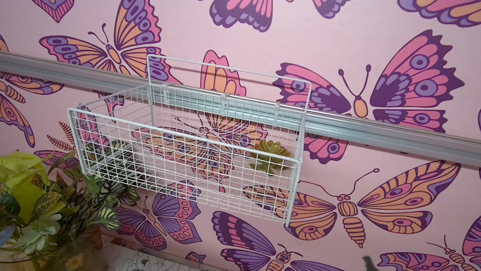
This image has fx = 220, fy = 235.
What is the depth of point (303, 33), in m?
0.341
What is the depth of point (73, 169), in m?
0.461
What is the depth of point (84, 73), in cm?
39.4
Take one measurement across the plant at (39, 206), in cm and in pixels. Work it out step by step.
Real size ≈ 14.8 cm
Opposite edges: (38, 157), (41, 252)
Size in the image = √((41 - 38)² + (252 - 157)²) = 95 px
